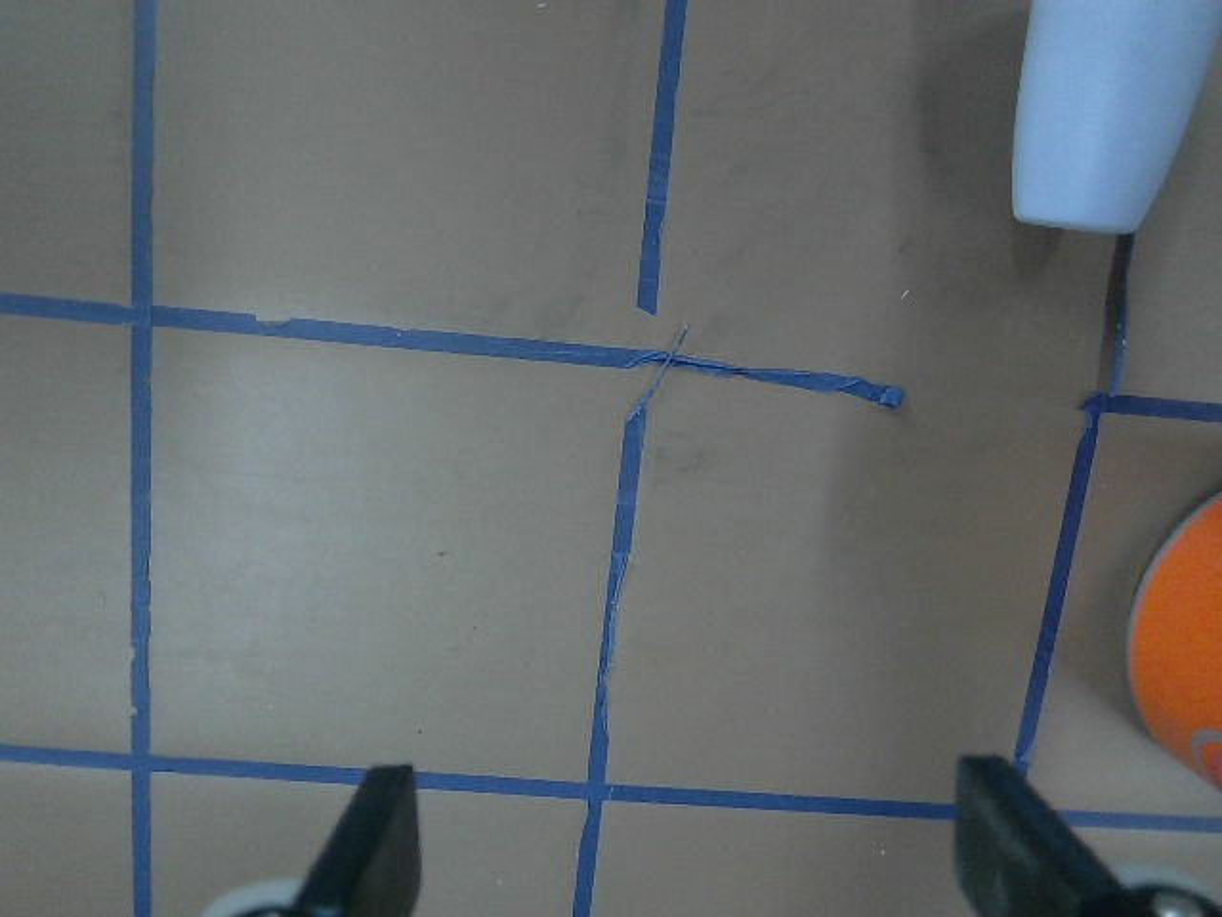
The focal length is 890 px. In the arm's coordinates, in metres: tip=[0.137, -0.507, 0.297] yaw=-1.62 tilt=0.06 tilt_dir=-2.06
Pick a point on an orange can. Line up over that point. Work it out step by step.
Orange can: at (1188, 640)
Spot straight below the gripper: (611, 500)
Error right in the picture ~ 0.271 m
Error up in the picture ~ -0.067 m
Picture right, in the arm's axes = (cos(yaw), sin(yaw)) = (cos(-1.62), sin(-1.62)) = (-0.049, -0.999)
Picture up, in the arm's axes = (-sin(yaw), cos(yaw)) = (0.999, -0.049)
Move = error right * picture right + error up * picture up = 0.271 * (-0.049, -0.999) + (-0.067) * (0.999, -0.049) = (-0.080, -0.267) m
New position = tip + move = (0.137, -0.507) + (-0.080, -0.267) = (0.057, -0.774) m
Length of the move = sqrt((-0.080)**2 + (-0.267)**2) = 0.279 m
Lined up before the move (within 0.02 m)? 0.279 >= 0.02, so no
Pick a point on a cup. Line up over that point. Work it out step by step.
Cup: at (1098, 104)
Spot straight below the gripper: (611, 500)
Error right in the picture ~ 0.203 m
Error up in the picture ~ 0.173 m
Picture right, in the arm's axes = (cos(yaw), sin(yaw)) = (cos(-1.62), sin(-1.62)) = (-0.049, -0.999)
Picture up, in the arm's axes = (-sin(yaw), cos(yaw)) = (0.999, -0.049)
Move = error right * picture right + error up * picture up = 0.203 * (-0.049, -0.999) + 0.173 * (0.999, -0.049) = (0.163, -0.211) m
New position = tip + move = (0.137, -0.507) + (0.163, -0.211) = (0.300, -0.718) m
Length of the move = sqrt(0.163**2 + (-0.211)**2) = 0.267 m
Lined up before the move (within 0.02 m)? 0.267 >= 0.02, so no
